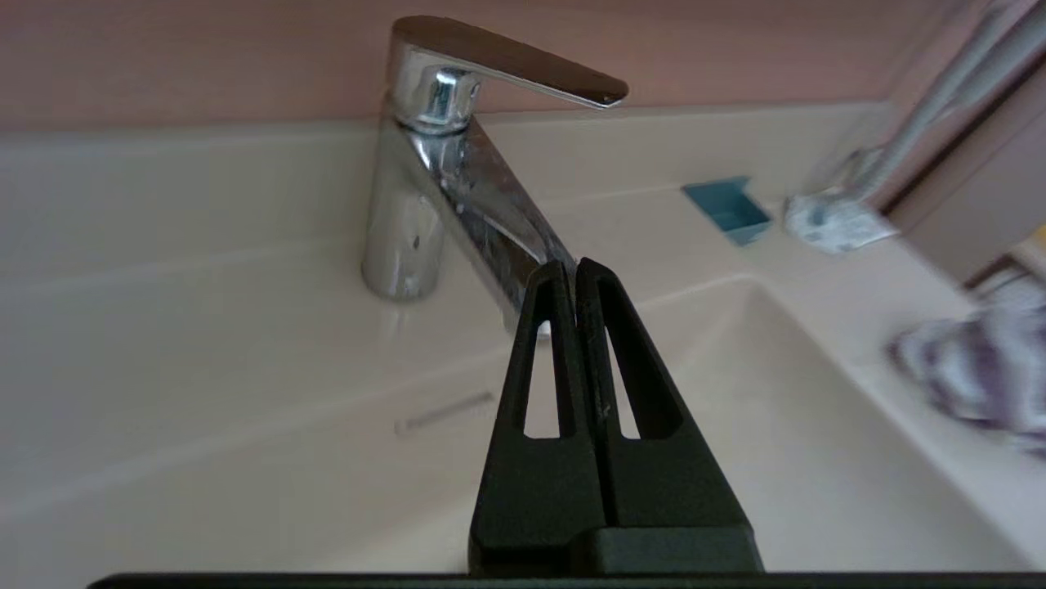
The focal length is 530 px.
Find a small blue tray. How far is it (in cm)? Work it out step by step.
Location: (721, 199)
Edges: (713, 182), (763, 232)
Size in pixels = √((763 - 713)² + (232 - 182)²) = 71 px
True size ≈ 7.3 cm
Distance from the camera = focal length · true size / size in pixels = 530 · 7.3 / 71 = 54.5 cm
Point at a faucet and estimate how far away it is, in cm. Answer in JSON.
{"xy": [444, 186], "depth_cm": 25.0}
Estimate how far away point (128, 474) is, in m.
0.242
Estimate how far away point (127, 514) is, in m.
0.249
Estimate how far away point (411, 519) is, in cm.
35.7
